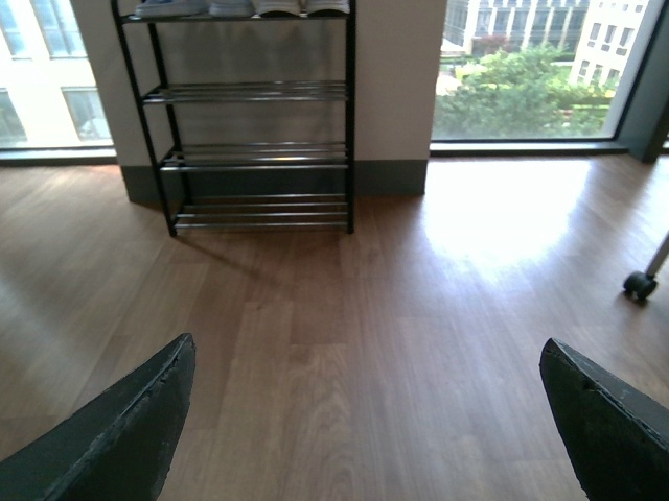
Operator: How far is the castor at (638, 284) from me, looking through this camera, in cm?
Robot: 92.0 cm
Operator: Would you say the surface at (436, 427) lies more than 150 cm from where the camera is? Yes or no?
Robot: no
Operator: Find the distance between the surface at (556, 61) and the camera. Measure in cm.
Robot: 144.7 cm
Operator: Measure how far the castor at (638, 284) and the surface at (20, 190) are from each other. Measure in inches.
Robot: 71.4 in
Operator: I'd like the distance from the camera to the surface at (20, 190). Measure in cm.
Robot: 138.1 cm
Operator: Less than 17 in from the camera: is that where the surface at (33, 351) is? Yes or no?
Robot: no
